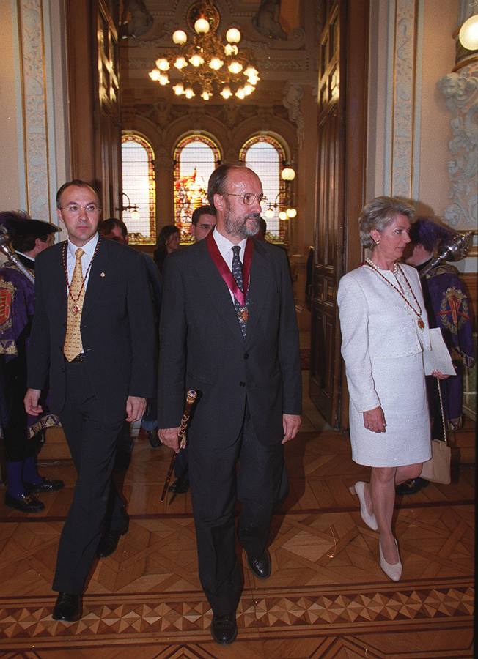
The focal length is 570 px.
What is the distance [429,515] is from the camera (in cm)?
345

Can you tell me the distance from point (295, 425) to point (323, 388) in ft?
9.87

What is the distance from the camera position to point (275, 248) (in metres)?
2.62

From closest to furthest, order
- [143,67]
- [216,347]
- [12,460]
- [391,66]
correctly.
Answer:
[216,347], [12,460], [391,66], [143,67]

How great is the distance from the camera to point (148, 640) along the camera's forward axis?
235cm

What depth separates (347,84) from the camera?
4.66 metres

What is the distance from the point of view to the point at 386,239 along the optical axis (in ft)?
8.88

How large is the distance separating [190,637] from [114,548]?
35.1 inches

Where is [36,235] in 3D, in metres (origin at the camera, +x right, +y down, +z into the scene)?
(-1.30, -0.61, 3.66)

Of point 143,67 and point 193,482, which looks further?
point 143,67

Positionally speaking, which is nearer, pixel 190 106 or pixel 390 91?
pixel 390 91

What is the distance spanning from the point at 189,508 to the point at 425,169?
311cm

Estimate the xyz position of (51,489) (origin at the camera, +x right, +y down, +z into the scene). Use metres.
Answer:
(-1.28, 1.09, 3.88)

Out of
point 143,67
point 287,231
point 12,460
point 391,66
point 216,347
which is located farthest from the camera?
point 287,231

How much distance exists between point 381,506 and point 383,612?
48 centimetres

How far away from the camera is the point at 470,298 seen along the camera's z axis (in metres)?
3.91

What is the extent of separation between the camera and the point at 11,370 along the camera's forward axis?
3.50 meters

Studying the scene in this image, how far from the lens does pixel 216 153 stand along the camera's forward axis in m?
15.3

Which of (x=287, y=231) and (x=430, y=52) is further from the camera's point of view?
(x=287, y=231)

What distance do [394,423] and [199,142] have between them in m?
13.9

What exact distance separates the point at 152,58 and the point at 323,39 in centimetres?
582

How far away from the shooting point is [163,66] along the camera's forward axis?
9.24 meters

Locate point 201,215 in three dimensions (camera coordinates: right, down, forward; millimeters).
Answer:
(-261, -805, 4016)
